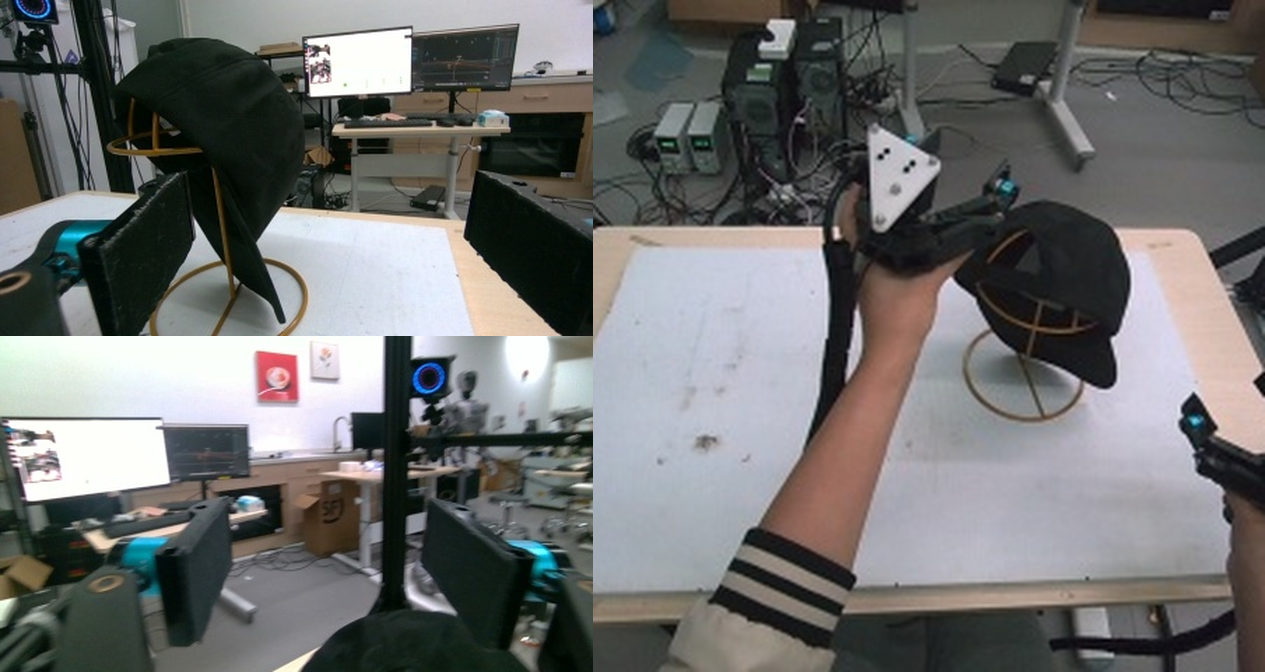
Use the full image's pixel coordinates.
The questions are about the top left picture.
Input: Report the depth value at the cap near (224, 120).
Output: 0.20 meters
Input: Report the depth value at the spot at (429, 75).
Output: 1.69 meters
Input: Report the depth value at the stand near (230, 279).
Output: 0.32 meters
Input: Report the depth value at the spot at (531, 51).
Output: 2.45 meters
